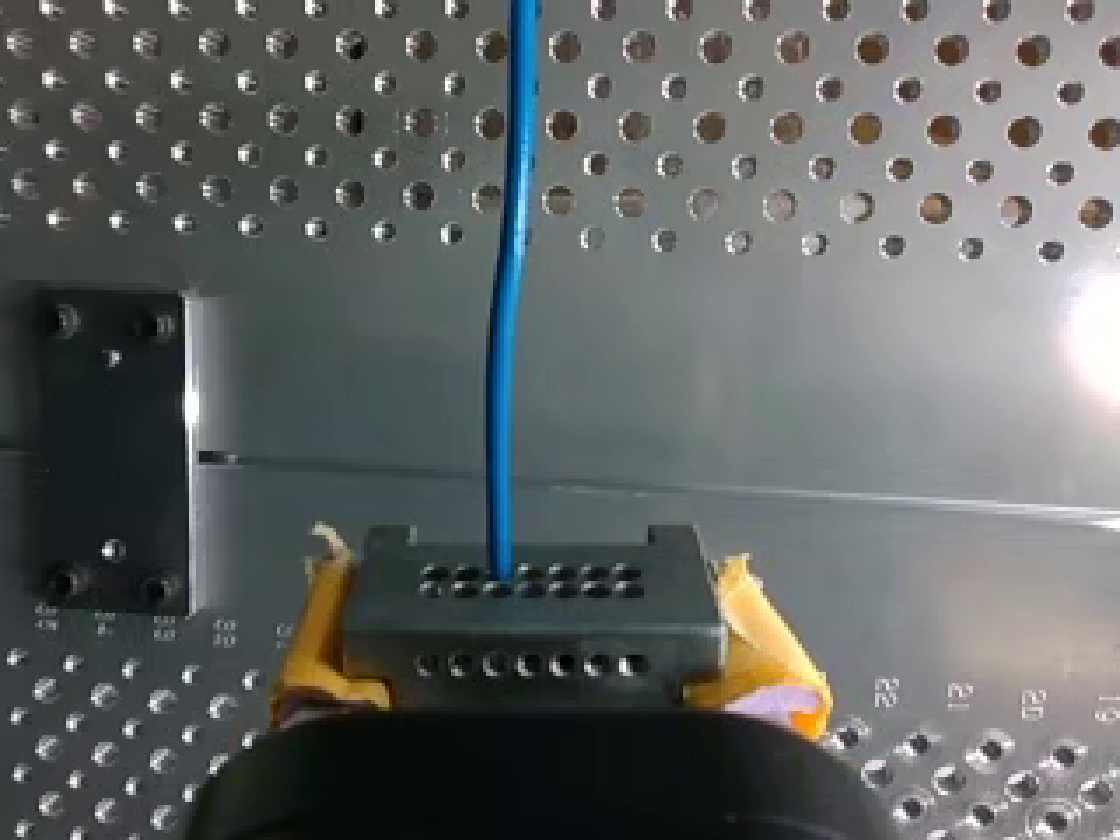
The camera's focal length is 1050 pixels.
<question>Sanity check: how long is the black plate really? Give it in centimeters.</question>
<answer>9.8</answer>
